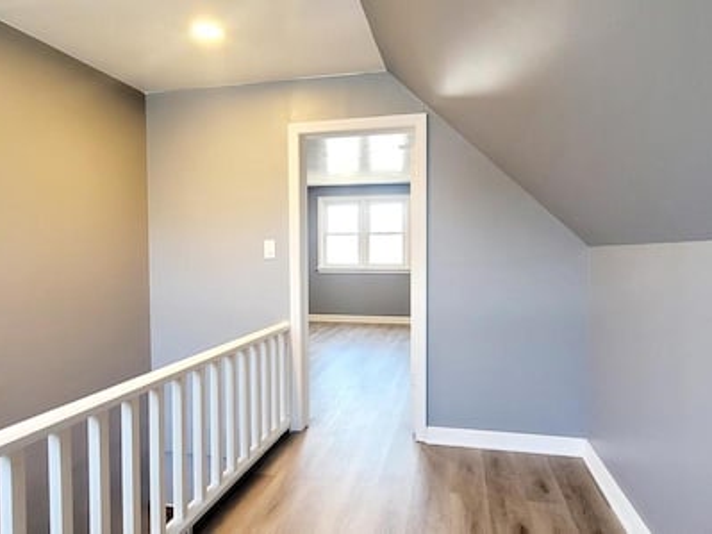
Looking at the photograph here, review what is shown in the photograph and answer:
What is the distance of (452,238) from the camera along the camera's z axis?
2.56 meters

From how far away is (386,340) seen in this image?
5.67 metres

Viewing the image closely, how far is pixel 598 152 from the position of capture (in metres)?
1.25

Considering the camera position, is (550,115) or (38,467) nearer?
(550,115)

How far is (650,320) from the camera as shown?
5.39 feet

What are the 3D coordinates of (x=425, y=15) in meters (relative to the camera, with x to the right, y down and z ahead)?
(0.21, -0.76, 1.38)

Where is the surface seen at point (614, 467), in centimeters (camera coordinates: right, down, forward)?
(111, 86, 200)

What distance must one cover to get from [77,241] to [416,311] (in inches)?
74.0

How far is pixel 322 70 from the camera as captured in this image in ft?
8.36

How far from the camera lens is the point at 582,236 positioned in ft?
7.56

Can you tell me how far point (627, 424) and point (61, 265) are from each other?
2728mm

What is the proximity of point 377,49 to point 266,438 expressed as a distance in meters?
2.08

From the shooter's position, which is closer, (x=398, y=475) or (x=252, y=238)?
(x=398, y=475)

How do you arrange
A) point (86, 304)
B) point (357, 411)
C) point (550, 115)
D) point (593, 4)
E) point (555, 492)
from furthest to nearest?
point (357, 411) > point (86, 304) > point (555, 492) > point (550, 115) > point (593, 4)

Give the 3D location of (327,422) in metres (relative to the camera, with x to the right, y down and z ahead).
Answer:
(-0.19, 1.00, 2.94)

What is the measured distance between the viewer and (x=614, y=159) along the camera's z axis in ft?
3.95

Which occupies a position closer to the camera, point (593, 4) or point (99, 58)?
point (593, 4)

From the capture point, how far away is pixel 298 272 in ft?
8.88

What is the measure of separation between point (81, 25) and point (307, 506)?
2357mm

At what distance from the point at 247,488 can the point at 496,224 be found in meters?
1.83

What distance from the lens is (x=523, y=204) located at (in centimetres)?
247

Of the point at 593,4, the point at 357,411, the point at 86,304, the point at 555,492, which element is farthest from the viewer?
the point at 357,411

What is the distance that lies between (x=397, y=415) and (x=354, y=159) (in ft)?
10.0
